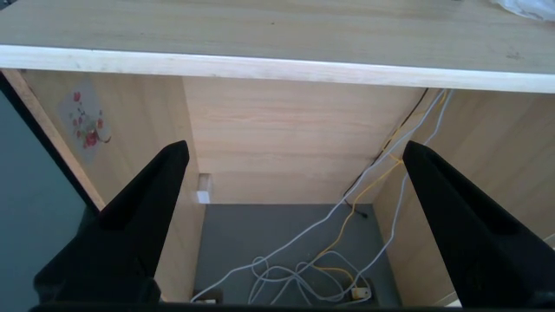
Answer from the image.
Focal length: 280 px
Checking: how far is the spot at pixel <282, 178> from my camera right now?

1.168 m

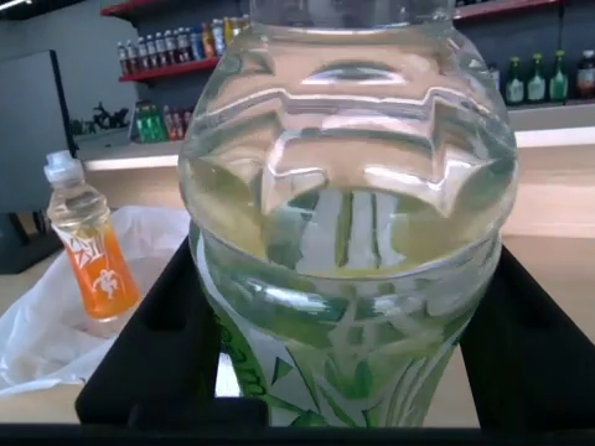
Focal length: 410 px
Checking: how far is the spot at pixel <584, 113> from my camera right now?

0.475 m

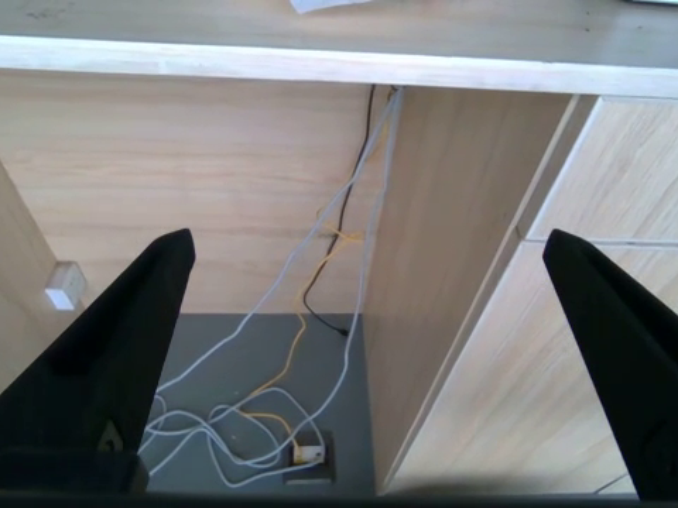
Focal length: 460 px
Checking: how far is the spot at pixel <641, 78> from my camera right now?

0.274 m

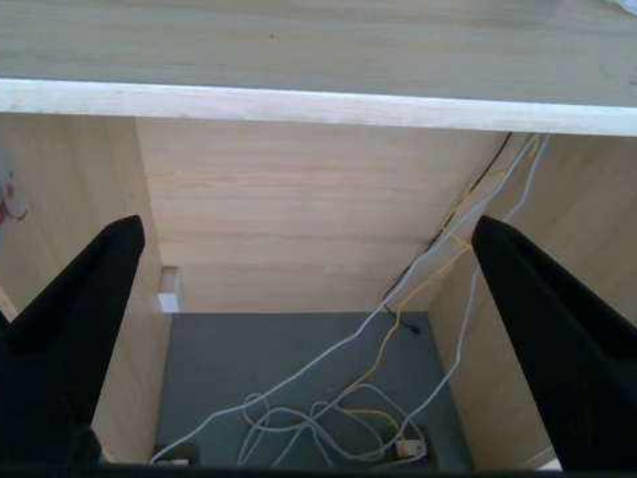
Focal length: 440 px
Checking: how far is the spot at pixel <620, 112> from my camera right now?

0.241 m

